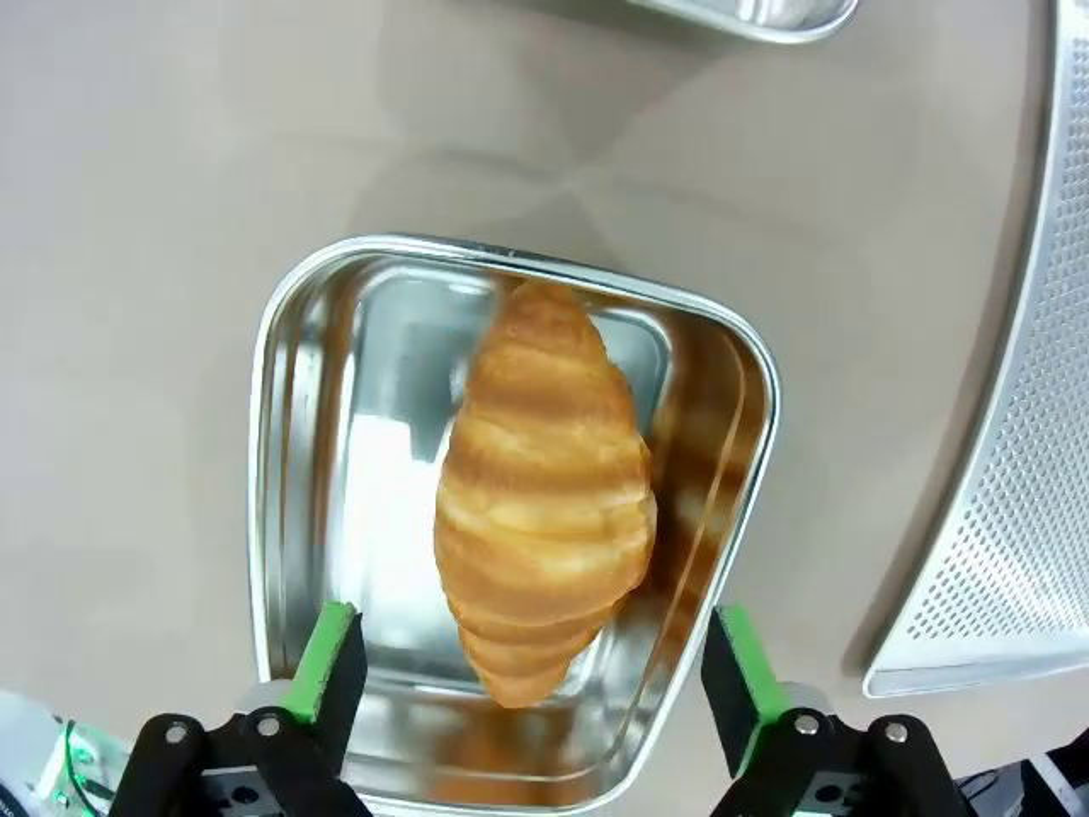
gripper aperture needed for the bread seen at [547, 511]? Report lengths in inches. About 2.5 inches
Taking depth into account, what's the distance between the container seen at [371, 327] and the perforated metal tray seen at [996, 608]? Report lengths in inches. About 13.1 inches
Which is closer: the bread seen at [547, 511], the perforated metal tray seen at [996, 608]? The bread
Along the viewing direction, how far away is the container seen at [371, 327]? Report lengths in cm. About 18.0 centimeters
